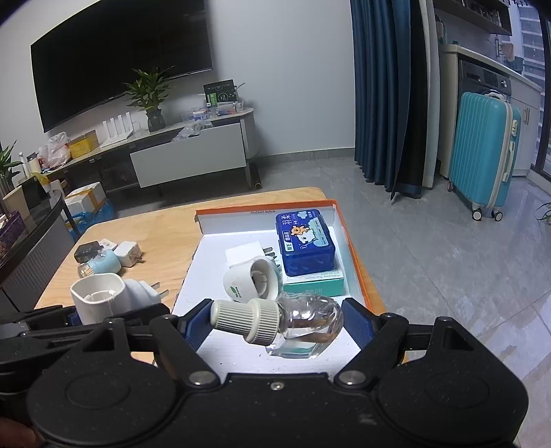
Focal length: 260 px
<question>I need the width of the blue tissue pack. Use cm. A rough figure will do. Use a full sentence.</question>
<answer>To grasp the blue tissue pack, the gripper must open about 6 cm.</answer>
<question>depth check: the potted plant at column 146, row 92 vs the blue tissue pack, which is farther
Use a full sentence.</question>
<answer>As for the potted plant at column 146, row 92 and the blue tissue pack, the farther away is the potted plant.</answer>
